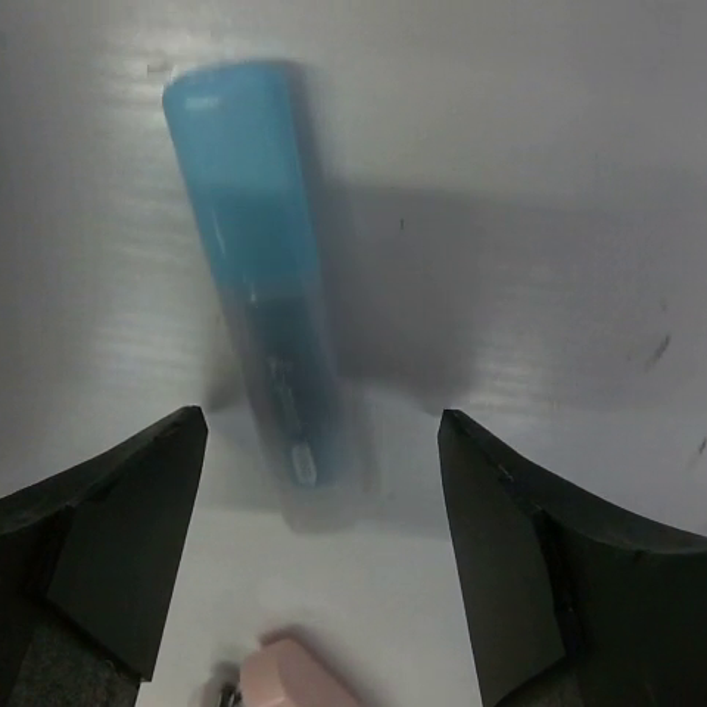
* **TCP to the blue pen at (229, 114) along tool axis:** 2.0 cm.
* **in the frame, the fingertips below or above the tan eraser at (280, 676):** Above.
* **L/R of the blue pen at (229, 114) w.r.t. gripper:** Left.
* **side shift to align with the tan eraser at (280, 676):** Left: 1.3 cm.
